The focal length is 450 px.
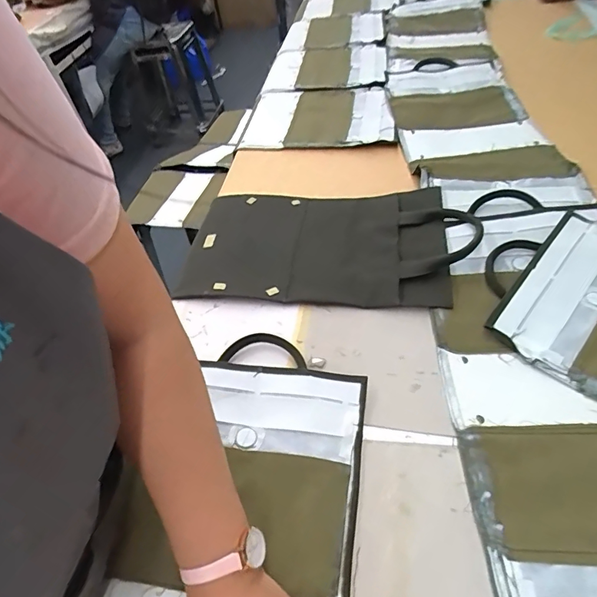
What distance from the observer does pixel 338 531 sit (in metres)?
0.392

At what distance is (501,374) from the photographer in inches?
19.43

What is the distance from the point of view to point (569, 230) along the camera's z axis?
0.597 metres

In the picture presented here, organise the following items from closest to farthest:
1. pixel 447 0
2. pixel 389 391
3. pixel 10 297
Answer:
pixel 10 297
pixel 389 391
pixel 447 0

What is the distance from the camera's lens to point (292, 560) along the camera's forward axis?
0.379 m

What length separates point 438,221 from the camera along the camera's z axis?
64.9 cm

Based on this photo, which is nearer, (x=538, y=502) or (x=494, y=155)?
(x=538, y=502)

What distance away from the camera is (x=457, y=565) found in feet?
1.212

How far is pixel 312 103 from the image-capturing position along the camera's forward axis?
1.016 metres

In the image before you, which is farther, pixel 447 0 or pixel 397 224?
pixel 447 0

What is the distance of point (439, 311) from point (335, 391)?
17.0 cm

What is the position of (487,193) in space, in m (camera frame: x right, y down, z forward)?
(0.282, -0.156, 0.673)

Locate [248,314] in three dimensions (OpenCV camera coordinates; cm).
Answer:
(-6.6, 2.1, 59.5)

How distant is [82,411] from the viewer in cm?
23.7

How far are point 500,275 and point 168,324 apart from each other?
448mm

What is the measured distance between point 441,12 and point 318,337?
1183 millimetres

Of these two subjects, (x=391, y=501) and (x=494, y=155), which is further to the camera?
(x=494, y=155)

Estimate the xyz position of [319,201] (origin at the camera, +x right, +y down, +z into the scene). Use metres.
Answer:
(0.034, -0.158, 0.733)

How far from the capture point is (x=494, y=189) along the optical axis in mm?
683

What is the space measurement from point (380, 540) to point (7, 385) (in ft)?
1.074

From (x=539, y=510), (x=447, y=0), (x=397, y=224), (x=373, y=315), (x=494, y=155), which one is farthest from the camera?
(x=447, y=0)

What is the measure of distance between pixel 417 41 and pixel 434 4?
0.194 m

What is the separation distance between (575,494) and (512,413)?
0.085 m
